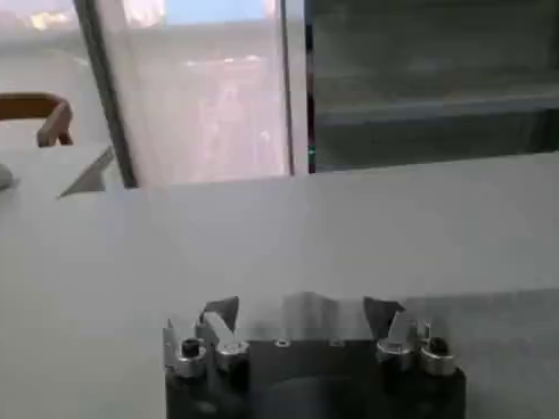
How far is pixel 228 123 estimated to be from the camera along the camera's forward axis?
60.08 inches

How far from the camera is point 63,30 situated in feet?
4.471

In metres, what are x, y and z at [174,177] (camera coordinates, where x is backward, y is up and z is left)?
(-1.631, 0.140, 0.454)

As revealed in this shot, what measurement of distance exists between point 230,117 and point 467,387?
4.711 ft

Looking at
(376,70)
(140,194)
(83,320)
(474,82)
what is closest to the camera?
(83,320)

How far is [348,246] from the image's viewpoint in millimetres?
305

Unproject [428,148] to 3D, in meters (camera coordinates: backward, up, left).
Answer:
(-1.359, 0.220, -0.540)

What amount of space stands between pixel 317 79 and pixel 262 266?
1.085 metres

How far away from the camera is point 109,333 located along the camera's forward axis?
23.7 centimetres

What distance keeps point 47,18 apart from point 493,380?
167.7 cm

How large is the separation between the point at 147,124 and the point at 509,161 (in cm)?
138.5

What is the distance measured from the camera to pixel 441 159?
54.11 inches

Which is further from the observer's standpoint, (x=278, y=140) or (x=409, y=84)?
(x=278, y=140)

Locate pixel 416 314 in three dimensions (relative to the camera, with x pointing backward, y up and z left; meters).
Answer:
(-0.233, -0.066, -0.085)

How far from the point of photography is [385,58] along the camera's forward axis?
49.11 inches

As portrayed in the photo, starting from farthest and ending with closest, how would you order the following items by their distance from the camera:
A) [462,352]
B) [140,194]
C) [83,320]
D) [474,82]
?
[474,82]
[140,194]
[83,320]
[462,352]

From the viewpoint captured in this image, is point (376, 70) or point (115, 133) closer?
point (376, 70)

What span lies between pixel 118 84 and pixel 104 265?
135.3 cm

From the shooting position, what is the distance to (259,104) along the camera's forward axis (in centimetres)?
149.0

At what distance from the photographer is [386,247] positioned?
11.83 inches

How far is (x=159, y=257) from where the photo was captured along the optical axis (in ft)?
1.011

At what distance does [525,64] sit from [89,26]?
1.541m

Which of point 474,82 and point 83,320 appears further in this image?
point 474,82
